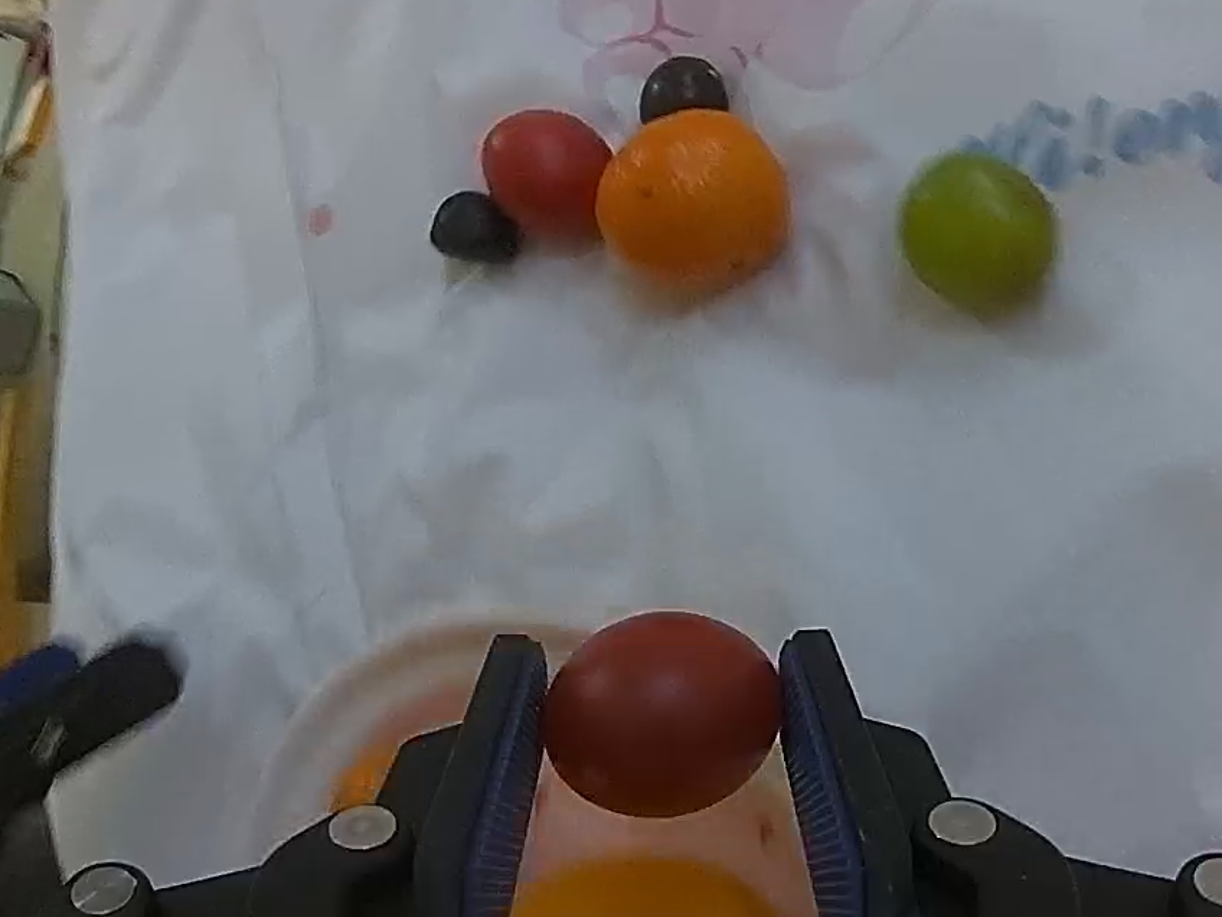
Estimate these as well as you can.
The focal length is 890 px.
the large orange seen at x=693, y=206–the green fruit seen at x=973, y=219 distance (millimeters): 60
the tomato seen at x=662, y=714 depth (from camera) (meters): 0.11
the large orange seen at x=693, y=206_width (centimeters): 4
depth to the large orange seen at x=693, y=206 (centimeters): 19
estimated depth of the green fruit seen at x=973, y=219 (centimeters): 16
